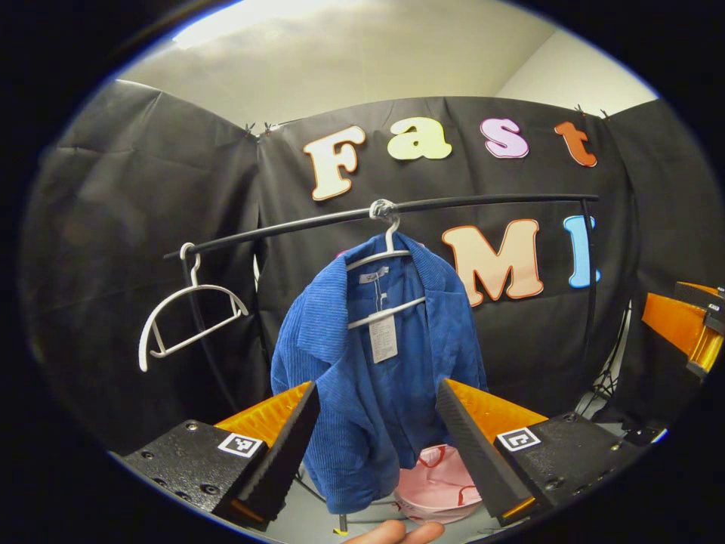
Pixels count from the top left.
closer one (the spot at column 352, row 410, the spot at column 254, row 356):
the spot at column 352, row 410
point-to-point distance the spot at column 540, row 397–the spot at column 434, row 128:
122 centimetres
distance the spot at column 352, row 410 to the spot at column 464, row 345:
24 centimetres
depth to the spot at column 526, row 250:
68 centimetres
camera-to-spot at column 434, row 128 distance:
72 centimetres
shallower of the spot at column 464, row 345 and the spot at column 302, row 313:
the spot at column 302, row 313
